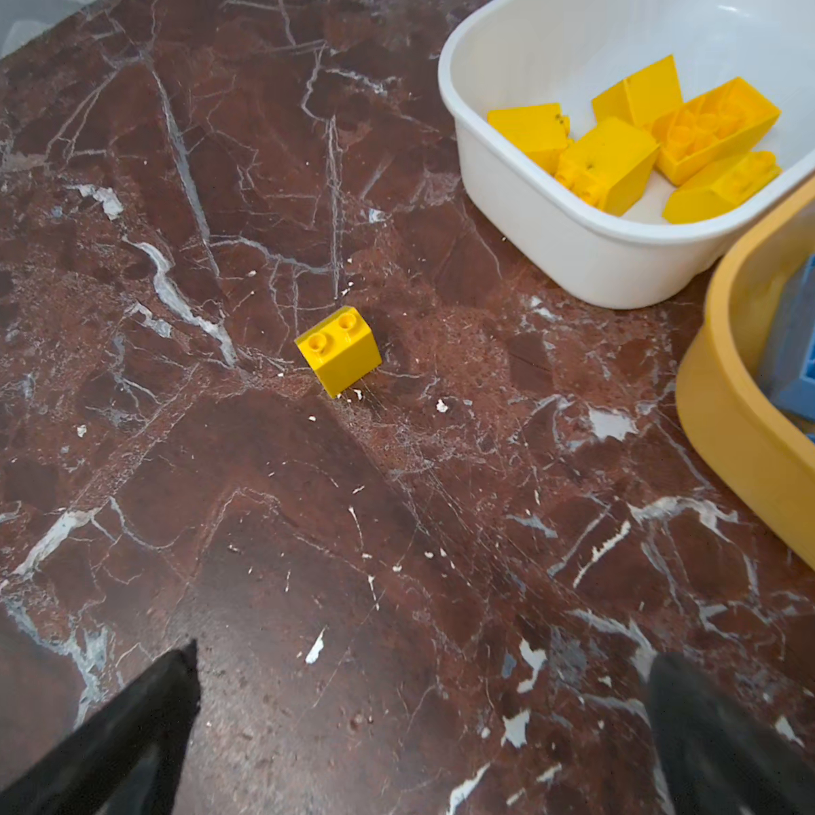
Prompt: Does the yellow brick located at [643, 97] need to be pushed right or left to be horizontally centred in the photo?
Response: left

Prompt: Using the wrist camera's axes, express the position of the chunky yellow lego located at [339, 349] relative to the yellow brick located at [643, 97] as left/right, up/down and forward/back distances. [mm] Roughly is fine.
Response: 157 left, 132 down, 40 back

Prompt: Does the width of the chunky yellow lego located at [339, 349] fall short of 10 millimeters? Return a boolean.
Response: false

